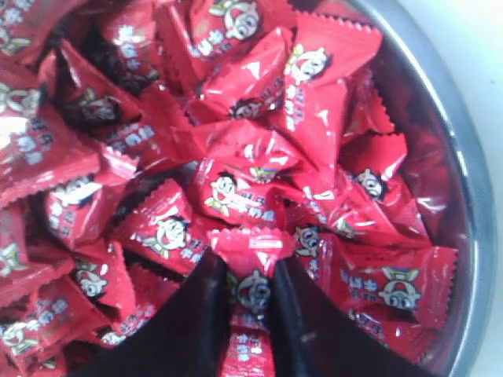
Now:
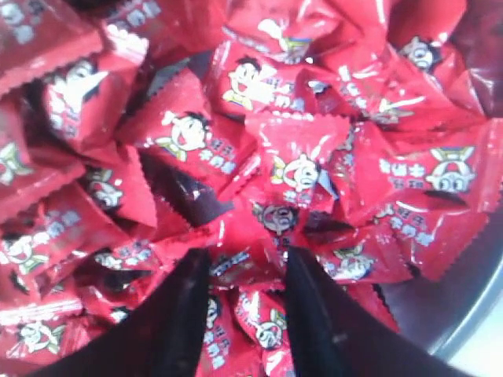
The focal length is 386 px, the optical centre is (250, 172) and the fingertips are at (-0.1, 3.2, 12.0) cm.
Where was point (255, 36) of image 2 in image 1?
[230, 164]
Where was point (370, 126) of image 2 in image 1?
[332, 238]
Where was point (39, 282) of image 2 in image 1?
[28, 362]
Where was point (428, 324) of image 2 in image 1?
out of view
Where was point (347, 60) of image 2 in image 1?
[309, 183]
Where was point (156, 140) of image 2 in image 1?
[143, 239]
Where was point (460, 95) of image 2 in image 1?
[407, 220]
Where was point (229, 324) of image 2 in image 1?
out of view
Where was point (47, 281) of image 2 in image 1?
[35, 361]
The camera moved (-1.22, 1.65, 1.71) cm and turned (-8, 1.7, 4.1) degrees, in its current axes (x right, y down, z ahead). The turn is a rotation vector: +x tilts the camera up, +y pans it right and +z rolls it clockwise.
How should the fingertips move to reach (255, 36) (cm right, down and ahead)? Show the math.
In image 1: (230, 164)
Lens distortion: small
Corrected for the turn = (230, 164) rotated by (8, -1.7, -4.1) degrees = (216, 111)
Parallax in y = 111 - 36 = 75 px
Pixels from centre = 111 - 172 = -61 px
Depth = (focal length · move down - pixels from centre · move ahead) / parallax = (386 · 1.65 - (-61) · 1.71) / 75 = (636.9 - (-104.31)) / 75 = 741.21 / 75 = 9.9 cm
Right of the camera = (x - centre x) · depth / focal length = (255 - 250) · 9.9 / 386 = 0.1 cm
Down from the camera = (y - centre y) · depth / focal length = (36 - 172) · 9.9 / 386 = -3.5 cm
From the fingertips = (right, down, depth) - fingertips = (0.1, -3.5, 9.9) - (-0.1, 3.2, 12.0) = (0.2, -6.7, -2.1) cm
If I closed now, would that point be between the fingertips? no
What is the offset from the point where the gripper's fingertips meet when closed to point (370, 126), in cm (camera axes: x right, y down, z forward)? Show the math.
In image 1: (332, 238)
Lens distortion: small
Corrected for the turn = (332, 238) rotated by (8, -1.7, -4.1) degrees = (322, 178)
Parallax in y = 178 - 126 = 52 px
Pixels from centre = 178 - 172 = 6 px
Depth = (focal length · move down - pixels from centre · move ahead) / parallax = (386 · 1.65 - 6 · 1.71) / 52 = (636.9 - 10.26) / 52 = 626.64 / 52 = 12.1 cm
Right of the camera = (x - centre x) · depth / focal length = (370 - 250) · 12.1 / 386 = 3.8 cm
Down from the camera = (y - centre y) · depth / focal length = (126 - 172) · 12.1 / 386 = -1.4 cm
From the fingertips = (right, down, depth) - fingertips = (3.8, -1.4, 12.1) - (-0.1, 3.2, 12.0) = (3.9, -4.6, 0.1) cm
If I closed now, would that point be between the fingertips? no
